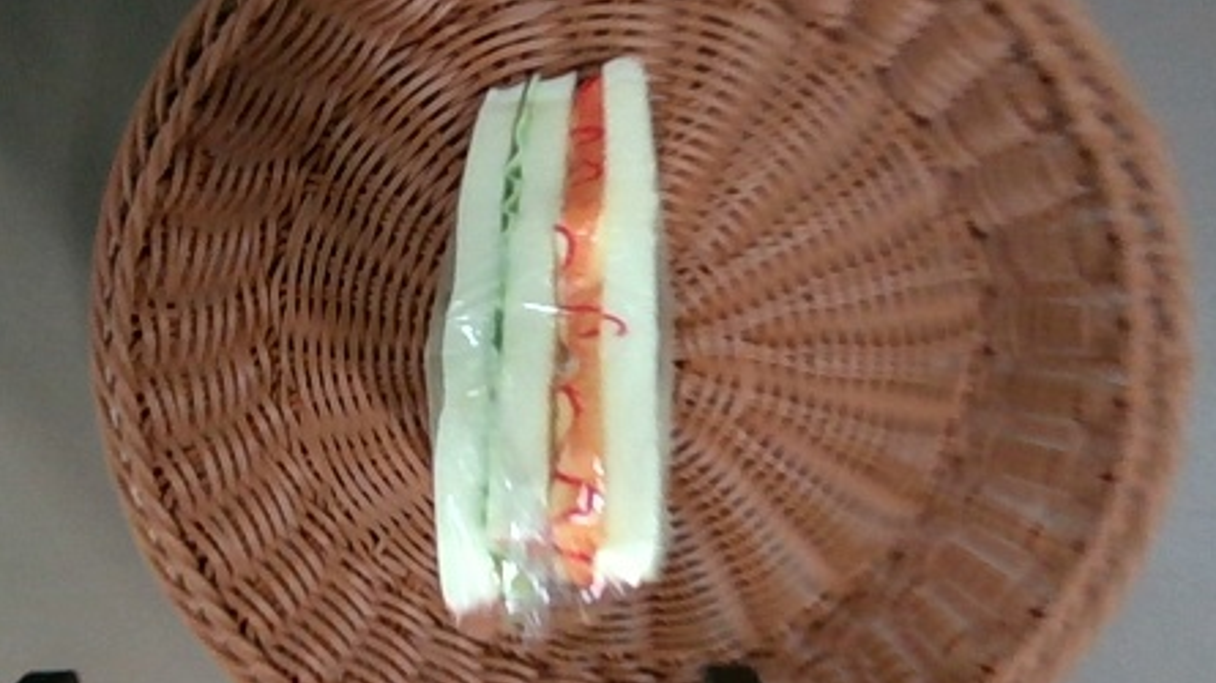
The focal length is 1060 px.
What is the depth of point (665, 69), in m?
0.30
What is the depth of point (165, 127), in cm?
28.5
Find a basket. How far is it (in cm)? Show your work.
Location: (933, 285)
Edges: (115, 480), (1163, 160)
Span in the image = √((1163 − 115)² + (480 − 160)²) = 1096 px
True span ≈ 29.2 cm
Distance = focal length × true span ÷ span in the image = 1060 × 29.2 ÷ 1096 = 28.2 cm
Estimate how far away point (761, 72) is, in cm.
30.0
